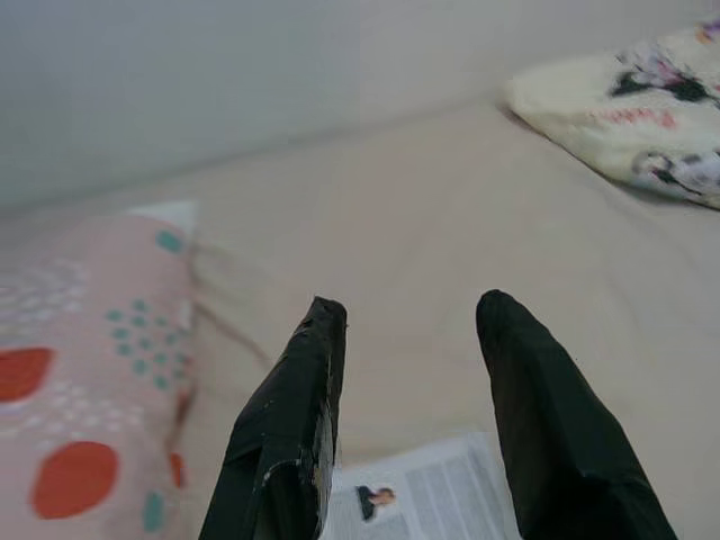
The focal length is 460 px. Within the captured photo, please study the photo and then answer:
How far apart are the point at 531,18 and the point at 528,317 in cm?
103.9

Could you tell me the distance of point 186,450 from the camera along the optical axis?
0.490 metres

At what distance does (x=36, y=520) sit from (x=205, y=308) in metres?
0.335

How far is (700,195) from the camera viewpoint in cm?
64.4

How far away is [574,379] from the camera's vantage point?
0.239 feet

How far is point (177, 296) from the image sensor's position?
546 millimetres

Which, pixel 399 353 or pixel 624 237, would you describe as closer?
pixel 399 353

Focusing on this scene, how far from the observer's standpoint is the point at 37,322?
1.429 ft

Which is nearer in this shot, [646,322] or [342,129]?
[646,322]

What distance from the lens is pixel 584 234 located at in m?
0.662

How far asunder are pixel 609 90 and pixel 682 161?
27.6 centimetres

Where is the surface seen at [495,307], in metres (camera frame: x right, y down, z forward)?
(0.028, 0.008, 0.099)

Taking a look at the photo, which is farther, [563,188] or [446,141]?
[446,141]

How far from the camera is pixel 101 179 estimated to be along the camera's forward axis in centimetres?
87.5

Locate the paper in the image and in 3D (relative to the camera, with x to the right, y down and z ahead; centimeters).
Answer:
(434,495), at (6.5, 20.8, 42.3)

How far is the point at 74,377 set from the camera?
0.395 m

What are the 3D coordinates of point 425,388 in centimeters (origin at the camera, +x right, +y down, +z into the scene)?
(6.8, 13.0, 50.7)

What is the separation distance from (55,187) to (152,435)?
2.220ft
